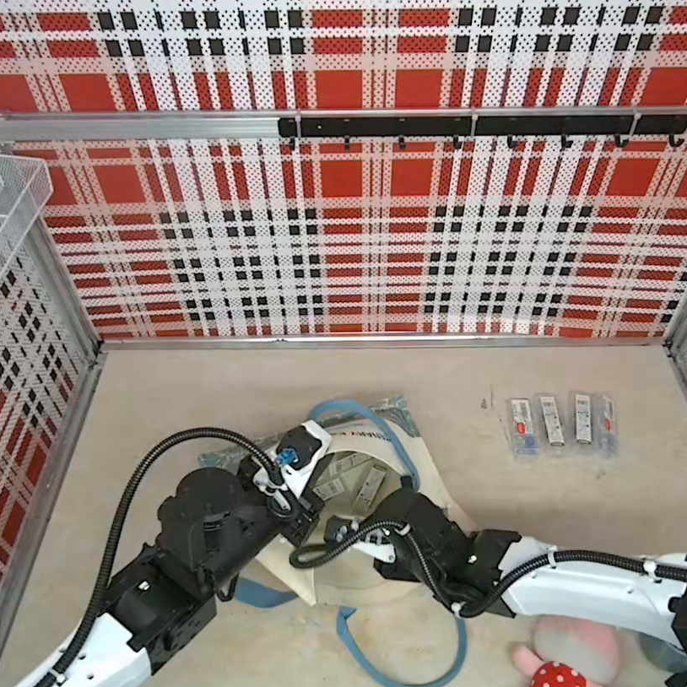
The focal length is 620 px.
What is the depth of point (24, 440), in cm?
104.6
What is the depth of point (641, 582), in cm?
50.4
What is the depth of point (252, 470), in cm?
64.9
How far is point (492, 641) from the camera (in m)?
0.858
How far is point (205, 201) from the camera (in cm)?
103.9
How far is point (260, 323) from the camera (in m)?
1.277
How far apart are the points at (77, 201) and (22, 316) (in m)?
0.216
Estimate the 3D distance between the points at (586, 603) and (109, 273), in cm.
99.6
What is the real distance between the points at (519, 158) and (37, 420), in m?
0.932
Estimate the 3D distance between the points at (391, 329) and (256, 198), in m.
0.388
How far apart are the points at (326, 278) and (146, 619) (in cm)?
79.3
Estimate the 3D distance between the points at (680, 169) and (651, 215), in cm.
9.1
